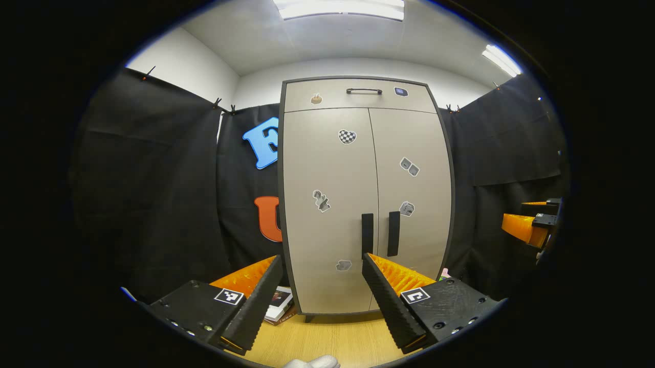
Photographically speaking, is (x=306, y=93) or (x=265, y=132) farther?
(x=265, y=132)

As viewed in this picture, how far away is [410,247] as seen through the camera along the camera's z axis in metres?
0.389

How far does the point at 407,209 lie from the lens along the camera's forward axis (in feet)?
1.288

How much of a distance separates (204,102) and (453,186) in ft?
3.990

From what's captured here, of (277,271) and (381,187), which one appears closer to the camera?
(277,271)

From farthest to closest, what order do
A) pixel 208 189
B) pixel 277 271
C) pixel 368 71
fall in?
pixel 368 71
pixel 208 189
pixel 277 271

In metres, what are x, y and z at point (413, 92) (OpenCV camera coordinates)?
(0.297, -0.367, 0.405)

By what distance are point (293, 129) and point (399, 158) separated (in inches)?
11.48

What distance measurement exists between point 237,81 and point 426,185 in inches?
76.81

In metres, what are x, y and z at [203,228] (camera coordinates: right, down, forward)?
(-0.603, 0.231, 0.625)

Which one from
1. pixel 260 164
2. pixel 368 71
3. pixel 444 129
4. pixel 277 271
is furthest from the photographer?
pixel 368 71

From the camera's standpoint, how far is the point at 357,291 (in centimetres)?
37.7

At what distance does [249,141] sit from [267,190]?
0.343 metres

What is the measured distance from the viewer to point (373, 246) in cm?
38.4

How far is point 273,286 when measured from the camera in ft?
0.346

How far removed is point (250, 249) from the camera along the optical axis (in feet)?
2.618

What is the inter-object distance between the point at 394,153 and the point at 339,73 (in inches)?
55.03

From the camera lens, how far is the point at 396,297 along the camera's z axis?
0.221 feet

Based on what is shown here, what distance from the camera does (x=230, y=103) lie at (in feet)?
3.903

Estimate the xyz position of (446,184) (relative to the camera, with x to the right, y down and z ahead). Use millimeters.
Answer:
(358, -12, 386)

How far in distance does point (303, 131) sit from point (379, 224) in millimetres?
334

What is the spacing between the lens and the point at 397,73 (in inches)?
45.76

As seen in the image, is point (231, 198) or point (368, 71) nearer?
point (231, 198)
